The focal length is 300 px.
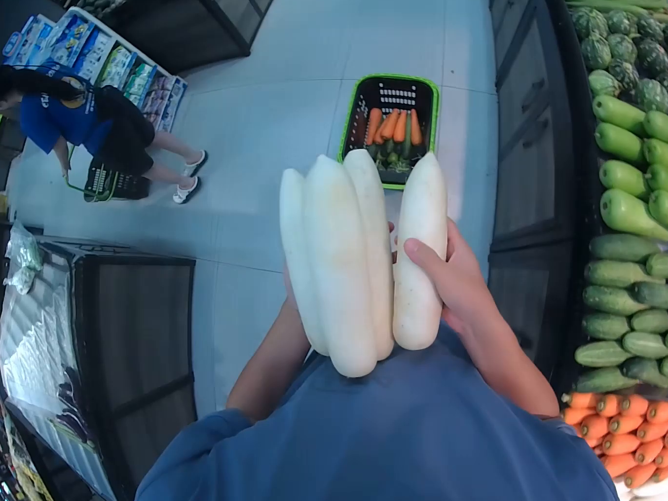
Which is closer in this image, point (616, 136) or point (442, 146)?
point (616, 136)

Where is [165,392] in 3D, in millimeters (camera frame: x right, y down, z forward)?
(-1134, 896, 1575)

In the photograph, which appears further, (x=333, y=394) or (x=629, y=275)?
(x=629, y=275)

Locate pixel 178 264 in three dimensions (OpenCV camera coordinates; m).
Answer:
(-0.997, 0.080, 1.726)

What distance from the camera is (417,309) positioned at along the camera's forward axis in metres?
0.32

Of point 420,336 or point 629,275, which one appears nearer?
point 420,336

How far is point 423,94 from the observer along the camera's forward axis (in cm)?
116.8

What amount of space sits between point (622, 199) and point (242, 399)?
0.81 m

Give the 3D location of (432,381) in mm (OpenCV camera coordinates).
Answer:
(112, 154, 313)

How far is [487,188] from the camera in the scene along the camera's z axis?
4.526 ft

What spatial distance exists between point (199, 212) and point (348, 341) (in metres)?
1.82

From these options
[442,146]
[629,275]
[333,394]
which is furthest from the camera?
[442,146]

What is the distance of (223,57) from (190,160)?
3.035ft

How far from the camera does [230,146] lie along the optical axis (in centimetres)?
179.4

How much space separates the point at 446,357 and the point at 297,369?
0.22 meters

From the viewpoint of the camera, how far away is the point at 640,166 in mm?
380

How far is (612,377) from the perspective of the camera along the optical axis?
0.38 metres

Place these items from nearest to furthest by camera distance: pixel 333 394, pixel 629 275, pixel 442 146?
pixel 333 394 → pixel 629 275 → pixel 442 146

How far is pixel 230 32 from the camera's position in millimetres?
1693

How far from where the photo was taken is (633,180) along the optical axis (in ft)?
1.26

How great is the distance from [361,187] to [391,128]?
1082 mm

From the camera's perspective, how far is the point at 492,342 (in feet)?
1.00

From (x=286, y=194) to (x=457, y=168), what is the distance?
1370mm
